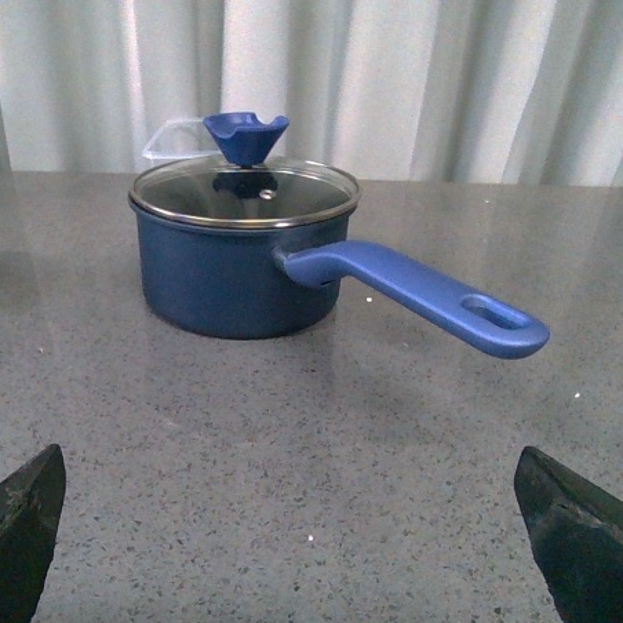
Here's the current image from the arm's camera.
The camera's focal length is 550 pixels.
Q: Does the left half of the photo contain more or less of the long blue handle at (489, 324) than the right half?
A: less
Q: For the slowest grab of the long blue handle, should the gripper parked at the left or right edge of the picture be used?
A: left
